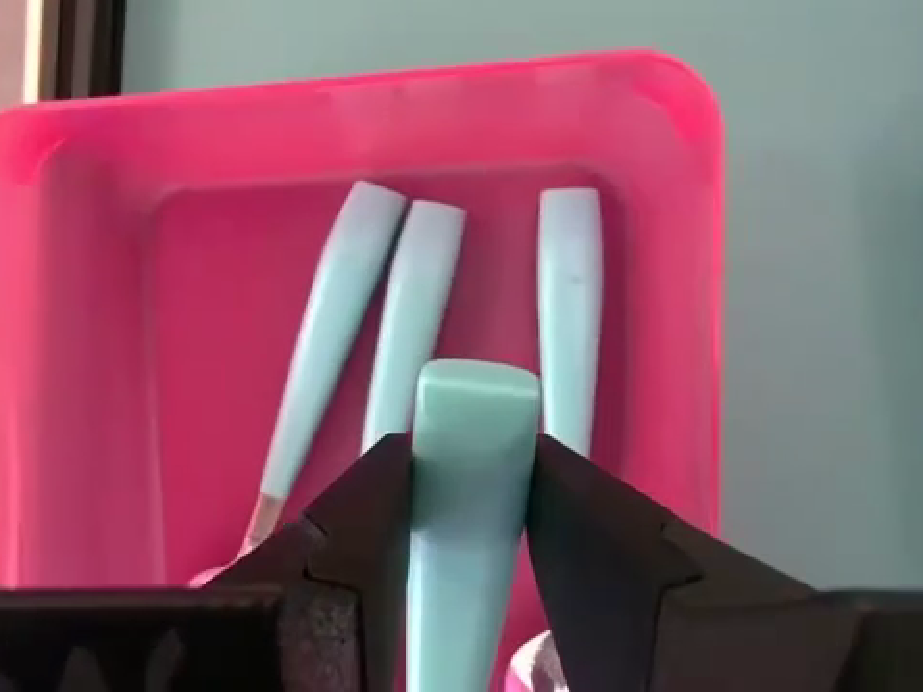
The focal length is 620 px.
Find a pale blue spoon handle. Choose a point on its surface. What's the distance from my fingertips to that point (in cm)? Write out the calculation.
Where the fingertips would meet: pixel (468, 461), depth ~ 11.0 cm
Pale blue spoon handle: pixel (429, 243), depth ~ 18.3 cm
Ahead = object depth - fingertip depth = 18.3 - 11.0 = 7.3 cm
Right of the fingertips ~ -0.5 cm
Down from the fingertips ~ -5.1 cm
Distance = sqrt(ahead**2 + right**2 + down**2) = sqrt(7.3**2 + (-0.5)**2 + (-5.1)**2) = 8.9 cm
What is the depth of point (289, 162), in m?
0.200
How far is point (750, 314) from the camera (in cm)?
18.8
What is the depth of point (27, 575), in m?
0.179
